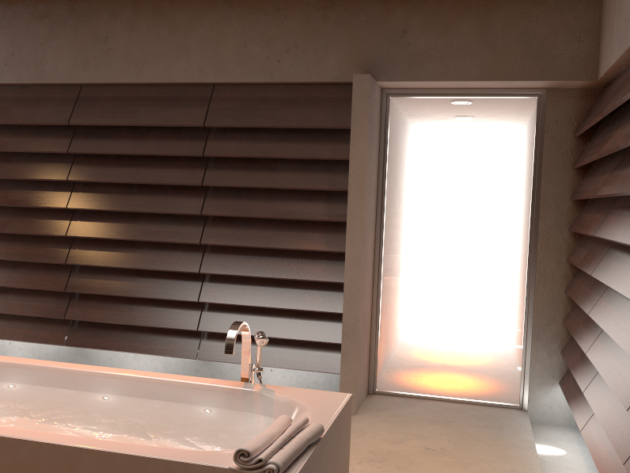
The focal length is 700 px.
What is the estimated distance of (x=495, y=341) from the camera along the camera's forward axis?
14.7 feet

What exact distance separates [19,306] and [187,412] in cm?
268

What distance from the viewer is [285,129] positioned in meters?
4.47

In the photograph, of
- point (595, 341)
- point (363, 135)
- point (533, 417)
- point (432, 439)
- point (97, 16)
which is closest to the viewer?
point (595, 341)

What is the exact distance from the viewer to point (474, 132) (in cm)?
446

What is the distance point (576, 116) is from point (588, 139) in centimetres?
16

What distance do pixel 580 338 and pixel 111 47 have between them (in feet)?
11.3

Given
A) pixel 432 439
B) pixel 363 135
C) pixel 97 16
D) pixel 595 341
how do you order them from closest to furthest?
pixel 595 341, pixel 432 439, pixel 363 135, pixel 97 16

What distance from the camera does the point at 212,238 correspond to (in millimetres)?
4522

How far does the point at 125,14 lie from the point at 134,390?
2807mm

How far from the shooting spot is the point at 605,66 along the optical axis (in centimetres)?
380

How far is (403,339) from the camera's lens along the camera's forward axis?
461 centimetres

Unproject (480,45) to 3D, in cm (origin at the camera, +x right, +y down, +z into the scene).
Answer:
(97, -112, 416)

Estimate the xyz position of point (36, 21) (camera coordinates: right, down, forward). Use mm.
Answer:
(-1926, -1485, 4819)

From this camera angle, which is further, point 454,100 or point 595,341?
point 454,100

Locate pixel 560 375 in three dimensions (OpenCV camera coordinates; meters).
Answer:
(1.52, 0.86, 4.37)

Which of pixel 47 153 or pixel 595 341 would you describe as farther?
pixel 47 153

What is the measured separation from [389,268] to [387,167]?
66cm

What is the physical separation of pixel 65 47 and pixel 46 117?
0.49 metres

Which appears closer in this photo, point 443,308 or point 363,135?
point 363,135

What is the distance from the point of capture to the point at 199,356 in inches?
180

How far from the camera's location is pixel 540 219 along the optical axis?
4.36 metres

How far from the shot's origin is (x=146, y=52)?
464cm
